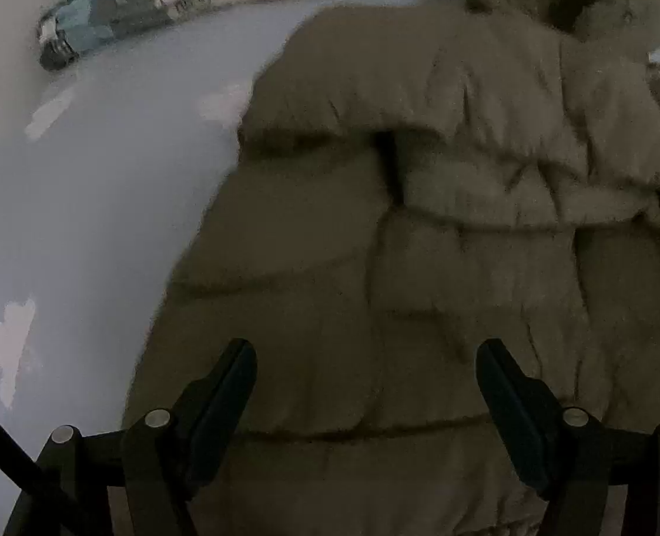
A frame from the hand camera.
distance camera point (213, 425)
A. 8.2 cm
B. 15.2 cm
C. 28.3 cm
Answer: A
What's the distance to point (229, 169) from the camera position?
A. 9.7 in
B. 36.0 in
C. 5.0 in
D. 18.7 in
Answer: A
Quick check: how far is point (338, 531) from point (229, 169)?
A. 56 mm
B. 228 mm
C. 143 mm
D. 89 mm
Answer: B
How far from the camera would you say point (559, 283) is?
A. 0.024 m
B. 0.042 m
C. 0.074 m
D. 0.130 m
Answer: D
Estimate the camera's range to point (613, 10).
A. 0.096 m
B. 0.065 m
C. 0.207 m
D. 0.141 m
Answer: C
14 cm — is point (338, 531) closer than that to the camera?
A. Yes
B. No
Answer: A
